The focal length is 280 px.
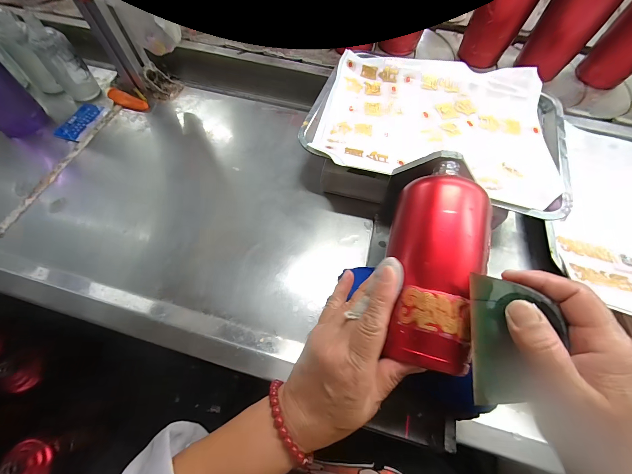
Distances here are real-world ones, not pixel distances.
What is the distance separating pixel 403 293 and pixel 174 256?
516 mm

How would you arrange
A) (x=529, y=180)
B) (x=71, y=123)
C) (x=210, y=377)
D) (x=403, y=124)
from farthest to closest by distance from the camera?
1. (x=210, y=377)
2. (x=71, y=123)
3. (x=403, y=124)
4. (x=529, y=180)

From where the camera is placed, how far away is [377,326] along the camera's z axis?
200 millimetres

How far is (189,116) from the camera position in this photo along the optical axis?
0.59 metres

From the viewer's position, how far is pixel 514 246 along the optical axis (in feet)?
1.34

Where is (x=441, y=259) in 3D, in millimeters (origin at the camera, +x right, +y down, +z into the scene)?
(108, 19, 238)

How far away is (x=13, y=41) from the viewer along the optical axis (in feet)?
1.49

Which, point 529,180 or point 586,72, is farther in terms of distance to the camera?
point 586,72

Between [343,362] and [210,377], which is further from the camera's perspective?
[210,377]

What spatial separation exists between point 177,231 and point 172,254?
0.05 meters

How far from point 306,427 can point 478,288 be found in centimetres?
16.6

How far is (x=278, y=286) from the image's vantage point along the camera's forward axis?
0.34 metres

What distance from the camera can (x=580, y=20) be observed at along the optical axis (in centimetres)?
42.5

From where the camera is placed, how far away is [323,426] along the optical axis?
20.9 cm

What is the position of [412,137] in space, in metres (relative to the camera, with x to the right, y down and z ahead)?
(0.140, -0.145, 0.404)

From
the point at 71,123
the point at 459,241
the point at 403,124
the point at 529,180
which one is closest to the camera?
the point at 459,241

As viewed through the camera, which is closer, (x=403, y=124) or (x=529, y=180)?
(x=529, y=180)

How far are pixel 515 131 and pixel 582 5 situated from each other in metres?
0.21

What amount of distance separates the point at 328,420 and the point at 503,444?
0.19 m

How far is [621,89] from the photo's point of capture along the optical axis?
502 mm

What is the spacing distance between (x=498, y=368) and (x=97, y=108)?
2.265 feet

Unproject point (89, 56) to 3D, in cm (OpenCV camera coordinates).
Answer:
(-47.3, -37.8, 57.8)

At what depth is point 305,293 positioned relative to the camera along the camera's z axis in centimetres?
33.9
